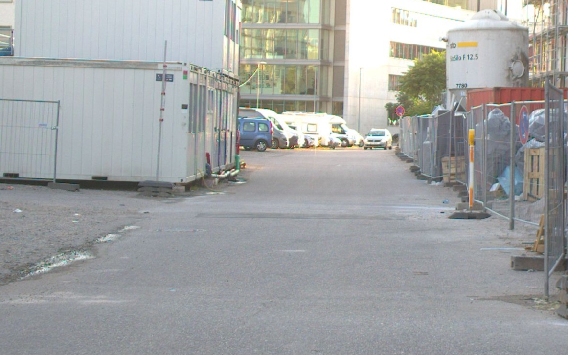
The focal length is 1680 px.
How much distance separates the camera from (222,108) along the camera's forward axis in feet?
146

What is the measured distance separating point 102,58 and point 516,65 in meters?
15.4

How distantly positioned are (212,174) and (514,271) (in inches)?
936

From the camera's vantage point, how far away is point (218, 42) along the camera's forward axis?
48721 mm

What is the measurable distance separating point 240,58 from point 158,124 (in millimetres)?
12043

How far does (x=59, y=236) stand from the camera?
2288 centimetres

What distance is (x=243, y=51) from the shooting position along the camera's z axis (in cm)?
5098

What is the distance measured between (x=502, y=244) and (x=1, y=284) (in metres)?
8.30

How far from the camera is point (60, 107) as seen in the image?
3915 centimetres

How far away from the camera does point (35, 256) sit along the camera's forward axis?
1978 centimetres

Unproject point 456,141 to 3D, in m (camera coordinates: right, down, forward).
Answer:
(5.08, -1.07, 49.31)

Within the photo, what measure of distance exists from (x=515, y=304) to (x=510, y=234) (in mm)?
10124

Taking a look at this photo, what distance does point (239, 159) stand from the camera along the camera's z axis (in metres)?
51.1

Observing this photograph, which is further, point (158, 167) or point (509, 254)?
point (158, 167)

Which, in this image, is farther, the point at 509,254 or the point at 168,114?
the point at 168,114

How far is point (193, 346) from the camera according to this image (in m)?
12.2

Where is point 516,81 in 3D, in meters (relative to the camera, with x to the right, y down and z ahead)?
(7.00, -2.88, 50.24)

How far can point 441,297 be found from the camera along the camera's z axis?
15.8 m

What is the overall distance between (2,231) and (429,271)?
280 inches

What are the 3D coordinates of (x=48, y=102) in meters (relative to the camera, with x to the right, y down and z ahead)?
(-5.47, -1.73, 39.14)
